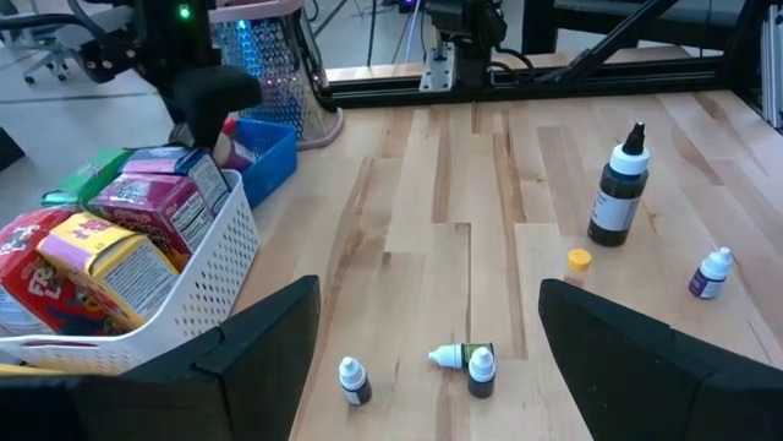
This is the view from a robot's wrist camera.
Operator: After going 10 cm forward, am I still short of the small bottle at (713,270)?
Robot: yep
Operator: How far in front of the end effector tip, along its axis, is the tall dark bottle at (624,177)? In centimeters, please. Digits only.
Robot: 22.3
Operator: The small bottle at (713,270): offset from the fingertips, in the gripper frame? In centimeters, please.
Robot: right 23.5, then down 8.1, then forward 17.6
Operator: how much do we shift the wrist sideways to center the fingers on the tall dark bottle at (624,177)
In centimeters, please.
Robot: right 17.8
